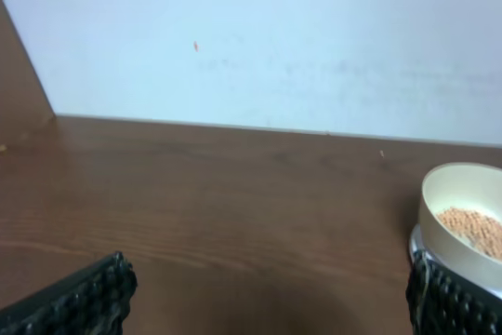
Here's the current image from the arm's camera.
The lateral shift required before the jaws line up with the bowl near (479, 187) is twenty-seven centimetres to the right.
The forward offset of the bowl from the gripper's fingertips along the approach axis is twenty-eight centimetres.
